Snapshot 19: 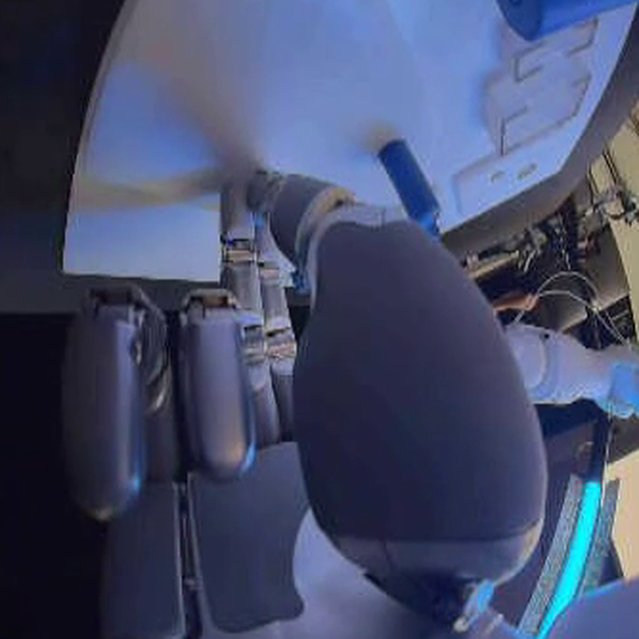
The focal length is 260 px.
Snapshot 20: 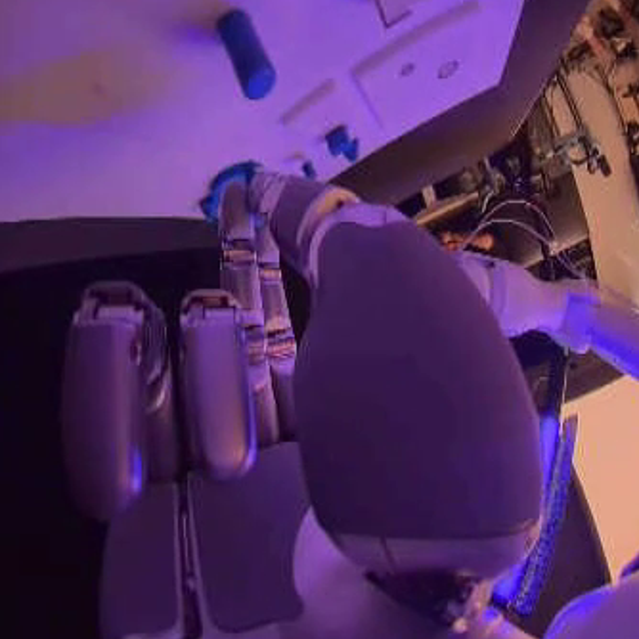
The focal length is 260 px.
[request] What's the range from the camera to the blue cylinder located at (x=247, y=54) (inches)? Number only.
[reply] 3.3
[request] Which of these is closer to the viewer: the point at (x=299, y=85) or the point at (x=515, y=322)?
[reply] point at (x=299, y=85)
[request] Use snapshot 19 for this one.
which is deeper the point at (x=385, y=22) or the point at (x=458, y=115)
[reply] point at (x=458, y=115)
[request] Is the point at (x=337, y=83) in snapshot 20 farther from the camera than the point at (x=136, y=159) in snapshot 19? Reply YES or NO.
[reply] YES
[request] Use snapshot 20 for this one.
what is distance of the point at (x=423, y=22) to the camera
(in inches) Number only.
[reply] 5.0
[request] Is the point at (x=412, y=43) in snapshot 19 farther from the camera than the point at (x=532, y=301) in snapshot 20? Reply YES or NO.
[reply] NO
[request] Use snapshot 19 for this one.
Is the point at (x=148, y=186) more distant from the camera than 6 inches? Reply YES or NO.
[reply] NO
